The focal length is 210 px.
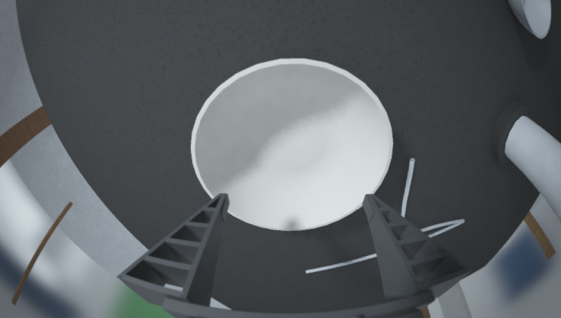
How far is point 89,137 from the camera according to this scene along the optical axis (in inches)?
6.96

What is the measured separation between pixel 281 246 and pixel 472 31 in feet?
1.14

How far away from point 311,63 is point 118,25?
171 mm

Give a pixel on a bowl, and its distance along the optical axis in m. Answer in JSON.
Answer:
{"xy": [292, 144], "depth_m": 0.178}

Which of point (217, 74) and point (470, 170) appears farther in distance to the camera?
point (470, 170)

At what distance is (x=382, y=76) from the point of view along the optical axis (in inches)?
5.70

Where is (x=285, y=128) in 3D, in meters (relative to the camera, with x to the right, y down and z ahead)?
(0.004, -0.025, 0.170)

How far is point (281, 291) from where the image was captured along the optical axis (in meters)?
0.39

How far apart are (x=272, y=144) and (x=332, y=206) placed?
80 mm

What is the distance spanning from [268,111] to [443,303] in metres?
2.74

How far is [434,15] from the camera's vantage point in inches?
4.27

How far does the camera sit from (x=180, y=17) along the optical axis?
0.12 metres

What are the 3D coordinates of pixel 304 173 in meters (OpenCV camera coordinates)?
(0.023, 0.014, 0.196)

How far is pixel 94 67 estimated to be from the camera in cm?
13.2

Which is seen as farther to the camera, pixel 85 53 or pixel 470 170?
pixel 470 170

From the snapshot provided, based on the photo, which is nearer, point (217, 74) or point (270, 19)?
point (270, 19)

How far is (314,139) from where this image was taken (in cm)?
17.5

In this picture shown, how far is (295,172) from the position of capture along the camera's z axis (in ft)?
0.64
